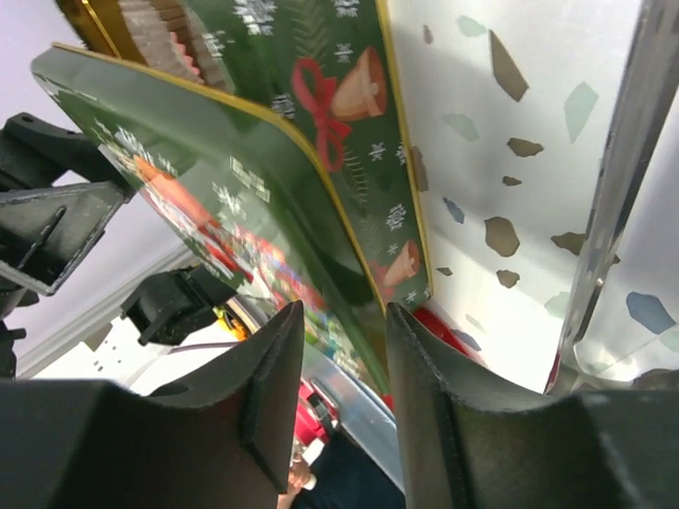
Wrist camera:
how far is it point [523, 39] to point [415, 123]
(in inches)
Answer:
2.0 inches
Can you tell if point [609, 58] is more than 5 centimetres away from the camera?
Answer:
yes
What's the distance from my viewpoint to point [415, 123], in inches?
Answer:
5.7 inches
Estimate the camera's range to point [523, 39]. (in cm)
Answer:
9.7 centimetres
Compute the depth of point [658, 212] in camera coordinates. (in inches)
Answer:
3.9 inches
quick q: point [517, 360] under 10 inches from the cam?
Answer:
yes
